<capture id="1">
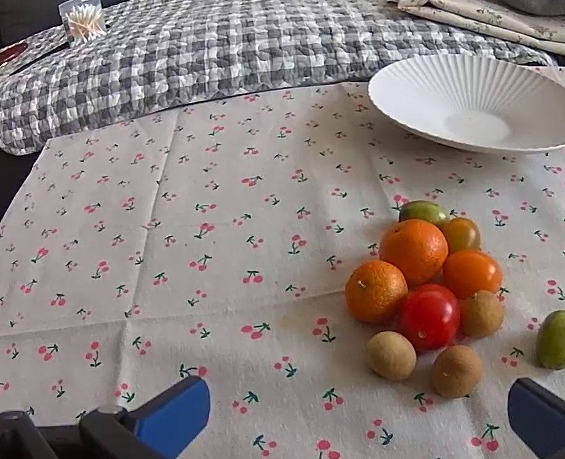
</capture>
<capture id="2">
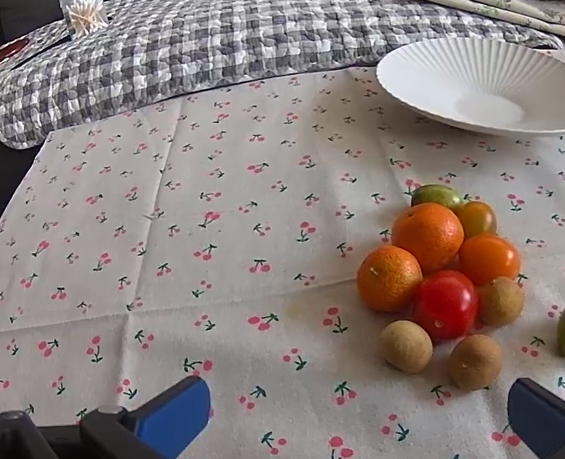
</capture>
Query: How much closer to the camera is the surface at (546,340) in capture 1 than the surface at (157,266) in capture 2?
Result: 10.1 cm
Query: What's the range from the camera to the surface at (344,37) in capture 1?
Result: 53.9 cm
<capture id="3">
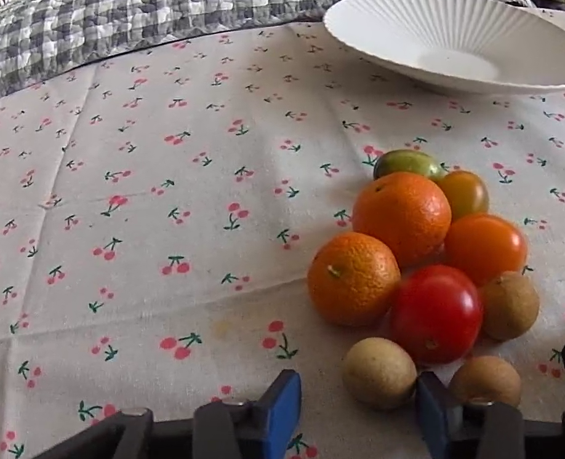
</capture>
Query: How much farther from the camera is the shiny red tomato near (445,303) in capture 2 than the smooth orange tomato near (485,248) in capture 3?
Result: 4.2 cm
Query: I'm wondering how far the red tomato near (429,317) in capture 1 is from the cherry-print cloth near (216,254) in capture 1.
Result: 16.8 cm
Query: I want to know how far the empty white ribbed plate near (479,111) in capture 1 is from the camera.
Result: 44.6 cm
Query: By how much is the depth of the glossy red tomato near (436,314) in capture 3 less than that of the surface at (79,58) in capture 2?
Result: 39.0 cm
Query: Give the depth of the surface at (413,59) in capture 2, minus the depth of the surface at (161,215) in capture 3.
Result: 19.1 cm
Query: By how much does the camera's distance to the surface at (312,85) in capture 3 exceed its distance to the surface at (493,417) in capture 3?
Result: 24.8 cm
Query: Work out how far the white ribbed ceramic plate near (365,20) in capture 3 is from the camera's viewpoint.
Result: 35.9 cm
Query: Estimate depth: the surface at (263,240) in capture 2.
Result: 32.6 cm
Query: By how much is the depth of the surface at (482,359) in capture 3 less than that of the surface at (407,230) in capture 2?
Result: 11.6 cm
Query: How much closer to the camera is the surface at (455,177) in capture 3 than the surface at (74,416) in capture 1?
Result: 3.6 cm
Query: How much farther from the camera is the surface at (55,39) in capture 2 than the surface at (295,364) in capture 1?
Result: 53.6 cm
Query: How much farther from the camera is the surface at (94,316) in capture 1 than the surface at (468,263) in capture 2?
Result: 5.6 cm
